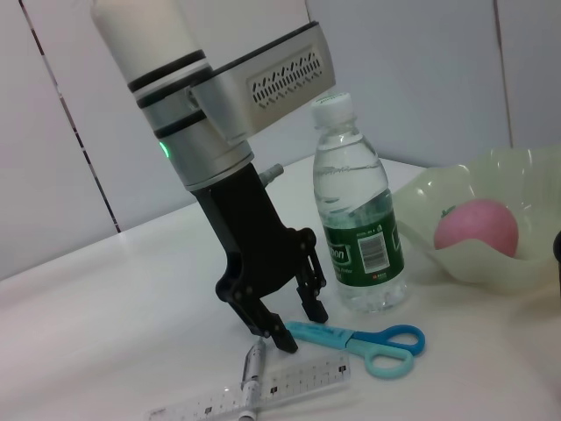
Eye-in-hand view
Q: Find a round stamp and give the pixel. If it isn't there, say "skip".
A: skip
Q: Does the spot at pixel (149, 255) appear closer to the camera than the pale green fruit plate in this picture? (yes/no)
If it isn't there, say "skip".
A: no
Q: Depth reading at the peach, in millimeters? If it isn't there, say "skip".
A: 421 millimetres
